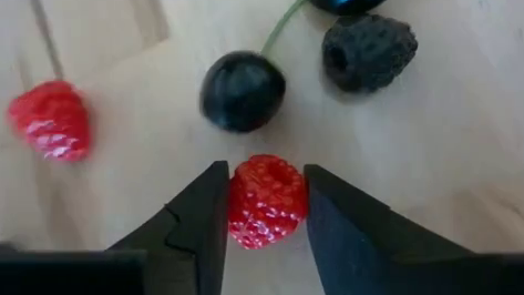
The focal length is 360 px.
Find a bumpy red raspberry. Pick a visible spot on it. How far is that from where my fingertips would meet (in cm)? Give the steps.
Where the fingertips would meet: pixel (266, 178), depth: about 11.0 cm
Bumpy red raspberry: pixel (266, 201), depth: about 9.3 cm
Forward = object depth - fingertip depth = 9.3 - 11.0 = -1.7 cm
Right of the fingertips: about -0.2 cm
Down from the fingertips: about 0.3 cm
Distance = sqrt(forward^2 + right^2 + down^2) = sqrt((-1.7)^2 + (-0.2)^2 + 0.3^2) = 1.7 cm
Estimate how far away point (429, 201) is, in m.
0.106
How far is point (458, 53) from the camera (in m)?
0.109
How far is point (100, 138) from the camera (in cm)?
12.5
